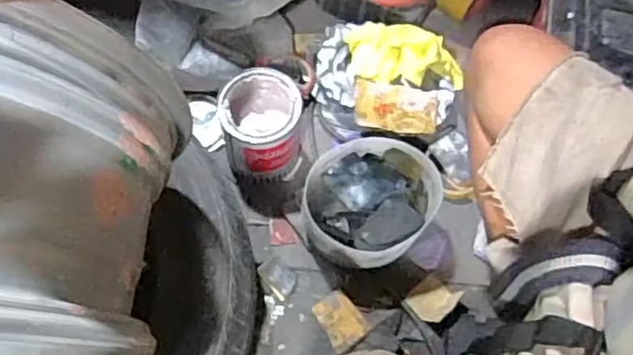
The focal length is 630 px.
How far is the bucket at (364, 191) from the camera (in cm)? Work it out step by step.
Edges: (301, 199), (443, 198)
Real size ≈ 18.8 cm
Size in the image = √((443 − 301)² + (199 − 198)²) = 142 px
Depth = focal length × real size ÷ size in the image = 630 × 18.8 ÷ 142 = 83.4 cm
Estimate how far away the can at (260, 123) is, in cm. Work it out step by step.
Edges: (260, 67), (260, 179)
Real size ≈ 15.1 cm
Size in the image = 179 − 67 = 112 px
Depth = focal length × real size ÷ size in the image = 630 × 15.1 ÷ 112 = 84.9 cm
